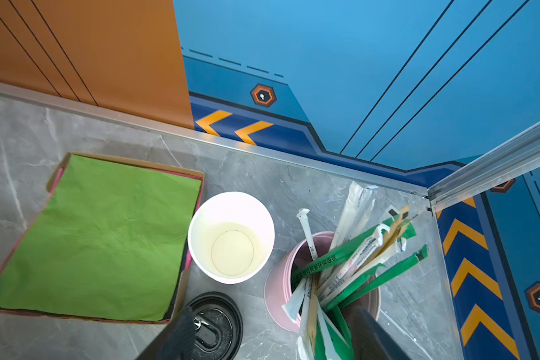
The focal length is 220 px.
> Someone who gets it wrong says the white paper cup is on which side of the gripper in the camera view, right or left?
right
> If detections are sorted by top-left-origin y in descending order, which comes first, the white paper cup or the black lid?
the black lid
